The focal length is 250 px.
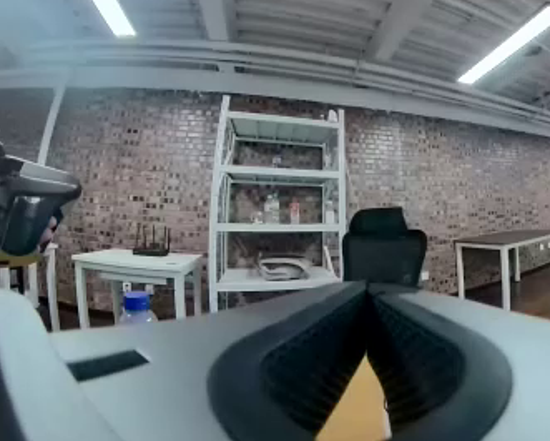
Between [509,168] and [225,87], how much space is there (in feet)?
13.401

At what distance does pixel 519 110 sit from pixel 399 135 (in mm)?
2086

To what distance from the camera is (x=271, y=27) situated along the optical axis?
7.176 feet

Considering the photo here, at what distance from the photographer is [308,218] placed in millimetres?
2559

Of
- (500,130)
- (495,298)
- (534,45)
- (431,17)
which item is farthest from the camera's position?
(500,130)

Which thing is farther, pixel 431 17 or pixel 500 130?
pixel 500 130

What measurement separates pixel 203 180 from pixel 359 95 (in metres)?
1.951

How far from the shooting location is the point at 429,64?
2.274 metres

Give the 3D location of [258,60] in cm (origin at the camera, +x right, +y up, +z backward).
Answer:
(-24.7, 150.8, -221.0)

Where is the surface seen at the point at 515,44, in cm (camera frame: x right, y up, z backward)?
(171.7, 128.5, -99.1)

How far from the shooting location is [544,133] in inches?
101.42

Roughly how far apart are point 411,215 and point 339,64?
184.0 centimetres

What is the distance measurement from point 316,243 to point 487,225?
7.694ft

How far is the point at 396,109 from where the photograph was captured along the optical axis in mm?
2566

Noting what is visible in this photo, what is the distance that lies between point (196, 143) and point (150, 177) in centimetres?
56.9

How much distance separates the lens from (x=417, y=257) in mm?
1162

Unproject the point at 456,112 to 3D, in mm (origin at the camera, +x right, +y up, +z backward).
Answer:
(2370, 1411, -2562)

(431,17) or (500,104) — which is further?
(500,104)

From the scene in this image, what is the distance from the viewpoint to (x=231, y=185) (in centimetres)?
254.9

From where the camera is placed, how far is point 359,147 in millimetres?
2598

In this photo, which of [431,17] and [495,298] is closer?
[431,17]

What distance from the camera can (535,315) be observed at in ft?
5.237

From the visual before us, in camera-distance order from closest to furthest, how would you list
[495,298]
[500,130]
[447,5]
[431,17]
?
[447,5], [431,17], [495,298], [500,130]
